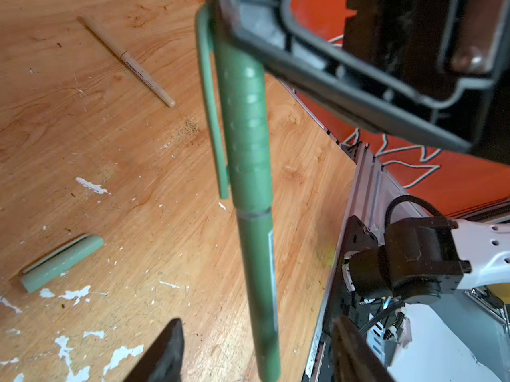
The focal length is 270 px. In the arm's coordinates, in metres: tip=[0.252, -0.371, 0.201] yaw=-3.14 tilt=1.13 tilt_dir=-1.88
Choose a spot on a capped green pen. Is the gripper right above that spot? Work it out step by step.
Capped green pen: pixel (250, 195)
Where the gripper would land: (132, 351)
Error right in the picture ≈ -0.021 m, ignoring height (the point only appears right of the landing spot because of the viewpoint)
Error up in the picture ≈ 0.030 m
Picture right, in the arm's axes = (cos(yaw), sin(yaw)) = (cos(-3.14), sin(-3.14)) = (-1.000, -0.002)
Picture up, in the arm's axes = (-sin(yaw), cos(yaw)) = (0.002, -1.000)
Move = error right · picture right + error up · picture up = -0.021 · (-1.000, -0.002) + 0.030 · (0.002, -1.000) = (0.021, -0.030) m
New position = tip + move = (0.252, -0.371) + (0.021, -0.030) = (0.273, -0.401) m
Length of the move = √(0.021² + (-0.030)²) = 0.037 m
Lined up (within 0.02 m)? 0.037 ≥ 0.02, so no
